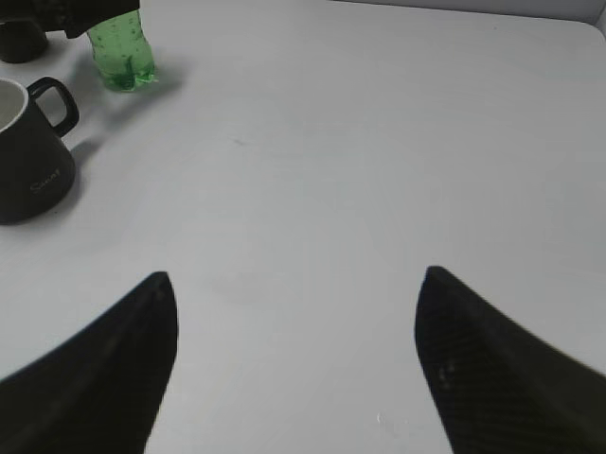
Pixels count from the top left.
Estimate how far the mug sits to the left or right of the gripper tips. Left 20.5 centimeters
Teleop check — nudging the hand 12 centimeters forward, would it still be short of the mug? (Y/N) Y
